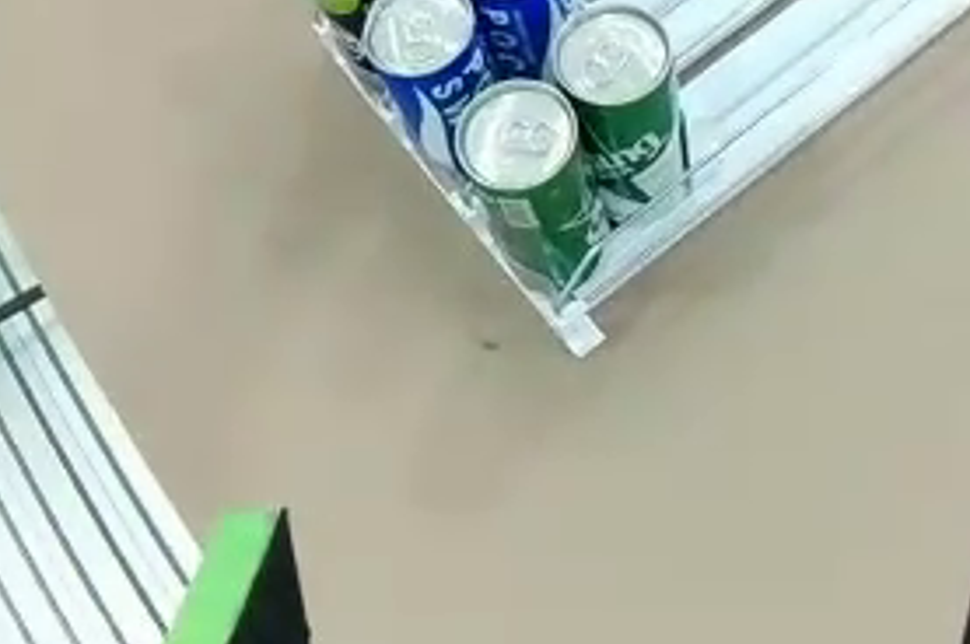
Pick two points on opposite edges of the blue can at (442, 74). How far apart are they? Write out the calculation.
True size ~ 4.6 cm
Edge pixels: (389, 92), (486, 60)
Size in pixels = sqrt((486 - 389)**2 + (92 - 60)**2) = 102 px
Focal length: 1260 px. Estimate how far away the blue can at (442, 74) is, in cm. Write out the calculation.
Depth = focal length * true size / size in pixels = 1260 * 4.6 / 102 = 56.8 cm
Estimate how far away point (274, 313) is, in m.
0.661
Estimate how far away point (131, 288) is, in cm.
67.8
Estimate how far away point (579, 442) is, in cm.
61.3
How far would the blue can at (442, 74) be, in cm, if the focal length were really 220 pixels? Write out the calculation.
Depth = focal length * true size / size in pixels = 220 * 4.6 / 102 = 9.9 cm
